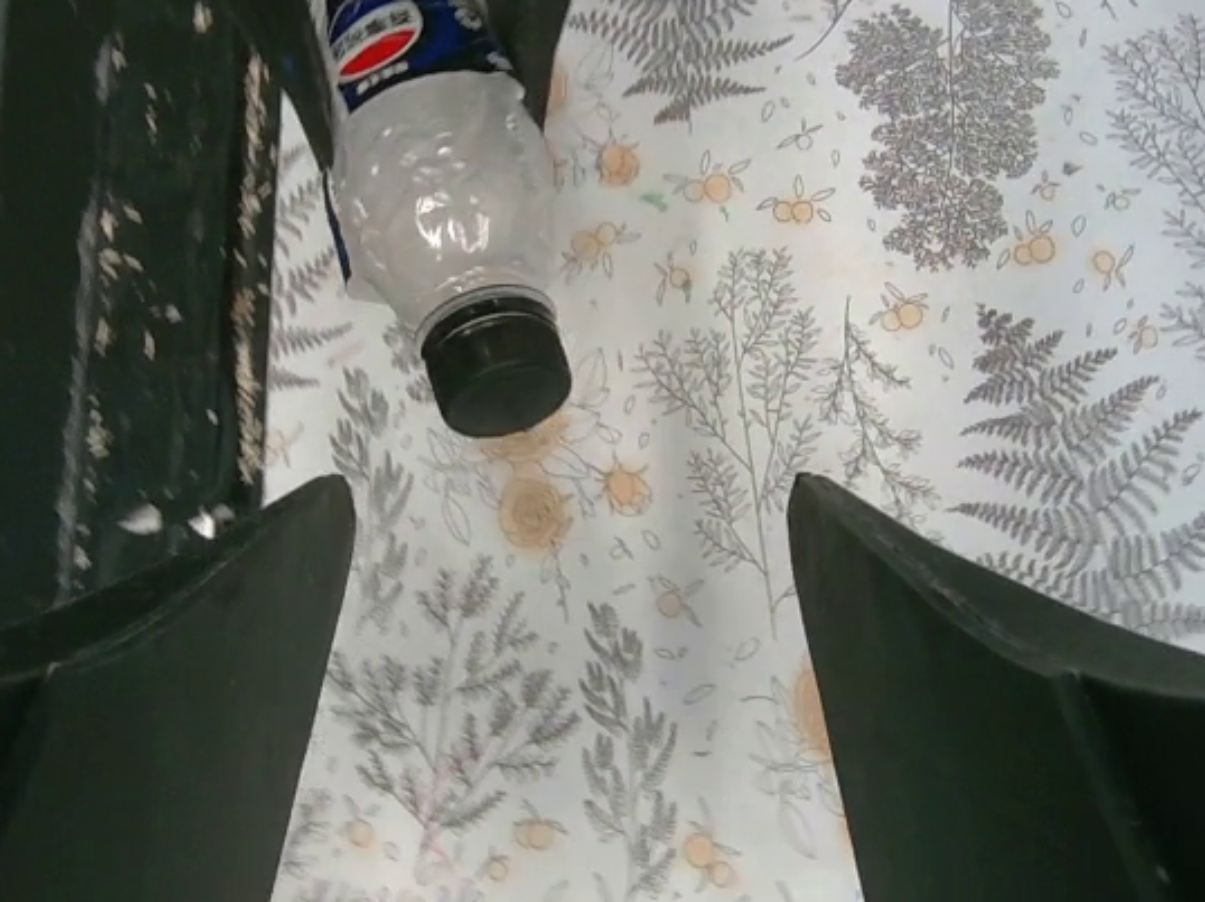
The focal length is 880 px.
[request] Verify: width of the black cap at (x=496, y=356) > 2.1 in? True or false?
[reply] false
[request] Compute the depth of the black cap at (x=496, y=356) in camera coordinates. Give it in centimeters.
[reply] 17.9
